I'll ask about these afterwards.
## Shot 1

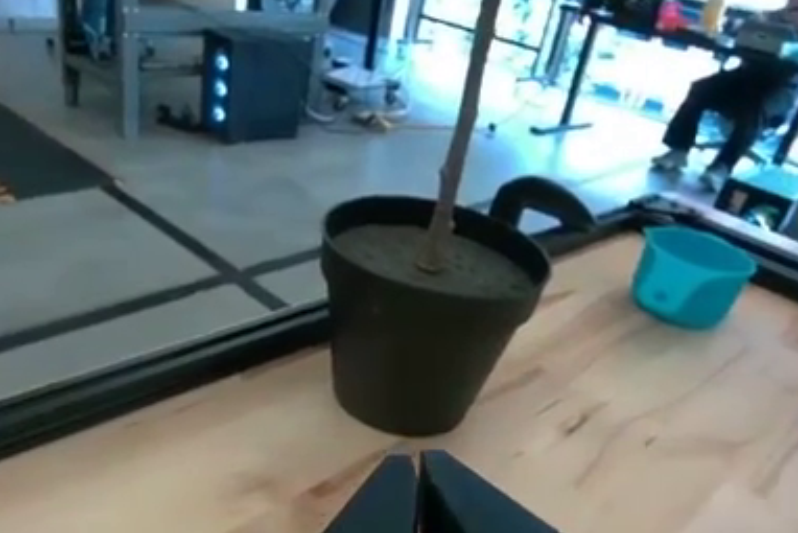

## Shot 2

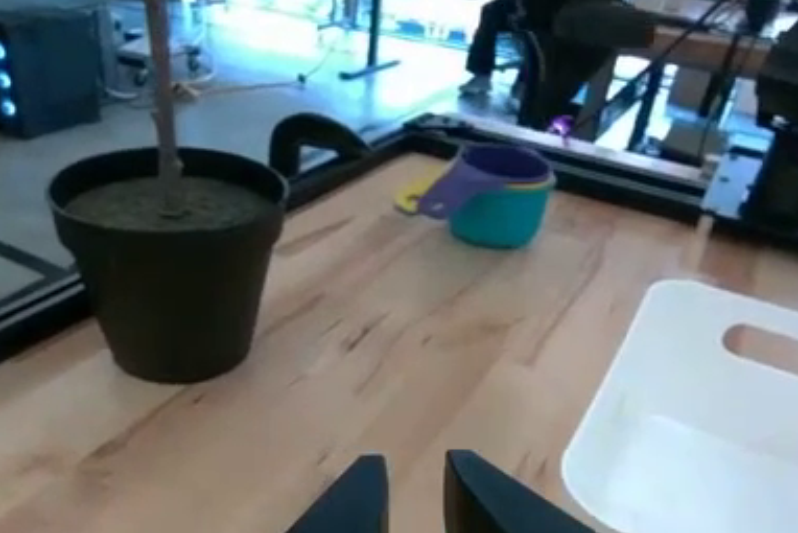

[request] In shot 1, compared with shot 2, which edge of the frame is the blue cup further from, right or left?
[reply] Left
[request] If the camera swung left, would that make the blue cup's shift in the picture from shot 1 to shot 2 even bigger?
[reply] No
